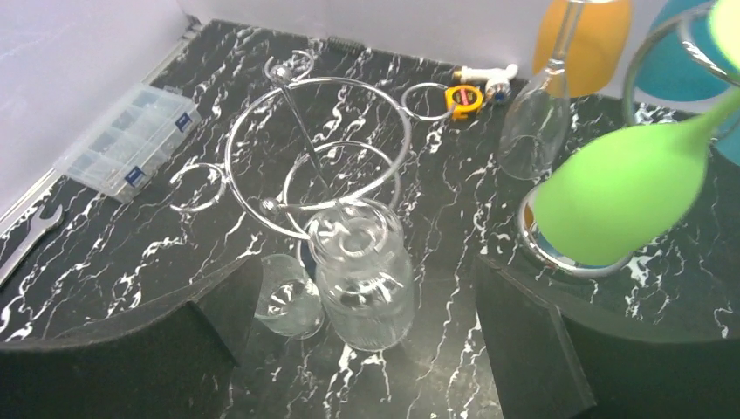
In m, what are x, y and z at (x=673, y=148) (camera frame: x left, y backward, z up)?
(-0.177, -0.219, 0.038)

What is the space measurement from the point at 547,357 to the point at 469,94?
578 millimetres

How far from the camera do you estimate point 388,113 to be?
62.9 cm

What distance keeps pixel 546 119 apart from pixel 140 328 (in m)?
0.335

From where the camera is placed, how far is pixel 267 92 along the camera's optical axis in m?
0.685

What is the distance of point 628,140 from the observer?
236 millimetres

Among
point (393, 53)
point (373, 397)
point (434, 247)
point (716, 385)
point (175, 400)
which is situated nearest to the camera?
point (716, 385)

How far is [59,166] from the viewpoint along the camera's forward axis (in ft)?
1.943

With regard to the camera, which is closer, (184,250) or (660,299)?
(660,299)

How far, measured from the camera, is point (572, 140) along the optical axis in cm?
56.5

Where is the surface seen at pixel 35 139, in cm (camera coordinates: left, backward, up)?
(60.8, -67.9, 13.4)

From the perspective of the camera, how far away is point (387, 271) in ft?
0.769

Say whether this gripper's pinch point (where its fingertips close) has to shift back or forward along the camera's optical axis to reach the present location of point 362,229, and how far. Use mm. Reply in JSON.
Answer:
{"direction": "forward", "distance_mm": 80}

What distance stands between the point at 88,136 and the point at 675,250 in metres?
0.874

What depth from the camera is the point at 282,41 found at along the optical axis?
29.85 inches

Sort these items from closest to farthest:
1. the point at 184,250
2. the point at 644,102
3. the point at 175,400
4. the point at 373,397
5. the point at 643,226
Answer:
1. the point at 175,400
2. the point at 643,226
3. the point at 373,397
4. the point at 184,250
5. the point at 644,102

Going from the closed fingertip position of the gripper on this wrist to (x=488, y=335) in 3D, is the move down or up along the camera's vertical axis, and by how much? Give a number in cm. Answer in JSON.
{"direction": "down", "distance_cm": 2.4}

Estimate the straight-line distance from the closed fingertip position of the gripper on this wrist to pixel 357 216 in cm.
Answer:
8.7

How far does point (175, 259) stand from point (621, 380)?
1.854 ft

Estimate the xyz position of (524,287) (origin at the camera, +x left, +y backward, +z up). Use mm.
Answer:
(-42, -103, -20)

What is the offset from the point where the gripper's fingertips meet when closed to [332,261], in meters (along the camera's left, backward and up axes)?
(0.014, -0.074, -0.011)

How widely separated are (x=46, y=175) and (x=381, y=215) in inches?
27.20

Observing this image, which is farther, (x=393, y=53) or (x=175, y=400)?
(x=393, y=53)

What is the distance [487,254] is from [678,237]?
240 millimetres

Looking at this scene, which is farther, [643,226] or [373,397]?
[373,397]

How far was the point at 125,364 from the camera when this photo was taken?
0.220ft

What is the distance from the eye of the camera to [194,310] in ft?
0.308
